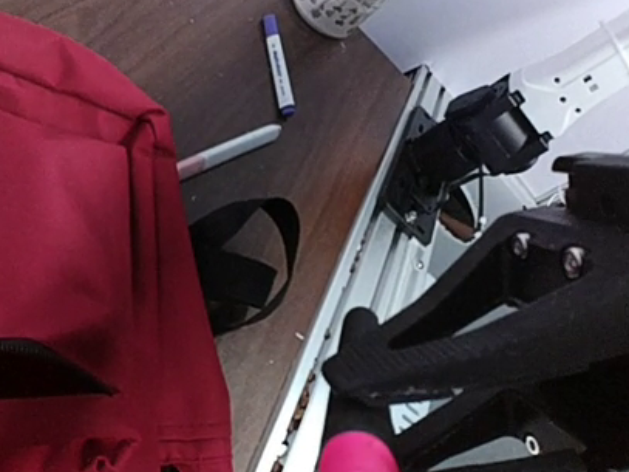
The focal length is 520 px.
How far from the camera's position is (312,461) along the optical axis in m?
0.32

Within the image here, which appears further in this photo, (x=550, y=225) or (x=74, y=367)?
(x=74, y=367)

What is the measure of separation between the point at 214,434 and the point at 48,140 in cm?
16.8

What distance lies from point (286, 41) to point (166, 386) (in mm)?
375

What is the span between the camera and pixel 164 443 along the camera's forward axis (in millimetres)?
230

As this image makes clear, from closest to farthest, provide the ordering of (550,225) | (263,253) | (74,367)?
(550,225), (74,367), (263,253)

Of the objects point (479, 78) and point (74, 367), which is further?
point (479, 78)

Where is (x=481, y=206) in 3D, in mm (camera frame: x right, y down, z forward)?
(202, -36, 608)

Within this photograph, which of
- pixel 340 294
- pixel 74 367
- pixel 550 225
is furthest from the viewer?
pixel 340 294

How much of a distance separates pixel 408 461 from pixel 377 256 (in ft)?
1.09

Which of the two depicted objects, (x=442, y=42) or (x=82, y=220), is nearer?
(x=82, y=220)

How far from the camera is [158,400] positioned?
23.8 centimetres

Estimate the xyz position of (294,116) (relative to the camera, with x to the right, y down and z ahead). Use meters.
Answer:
(-0.019, -0.107, 0.459)

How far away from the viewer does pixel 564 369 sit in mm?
95

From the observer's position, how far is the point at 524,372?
0.315ft

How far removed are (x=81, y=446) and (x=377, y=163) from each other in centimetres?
40.5

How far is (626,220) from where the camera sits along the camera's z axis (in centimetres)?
12.1

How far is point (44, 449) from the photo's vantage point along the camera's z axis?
170mm

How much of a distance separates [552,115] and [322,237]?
23.4 cm

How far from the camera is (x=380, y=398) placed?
0.339 ft

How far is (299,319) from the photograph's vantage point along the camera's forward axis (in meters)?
0.37

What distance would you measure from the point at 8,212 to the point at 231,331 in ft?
0.53

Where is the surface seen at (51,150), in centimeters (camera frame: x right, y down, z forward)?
(-13.1, -4.2, 23.5)
